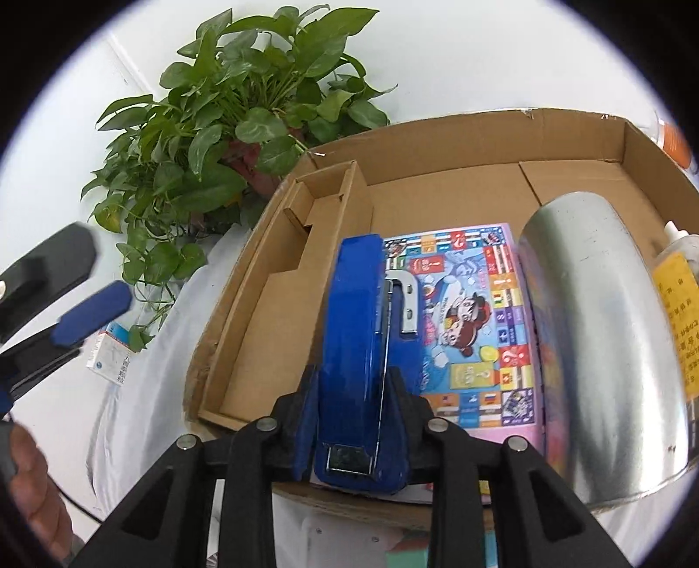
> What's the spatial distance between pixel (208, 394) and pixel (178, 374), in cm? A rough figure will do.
17cm
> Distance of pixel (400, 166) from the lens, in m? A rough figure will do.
0.30m
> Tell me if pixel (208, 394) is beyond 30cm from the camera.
no
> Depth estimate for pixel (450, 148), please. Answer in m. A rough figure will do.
0.26m
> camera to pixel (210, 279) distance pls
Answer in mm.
360mm
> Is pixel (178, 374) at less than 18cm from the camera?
no
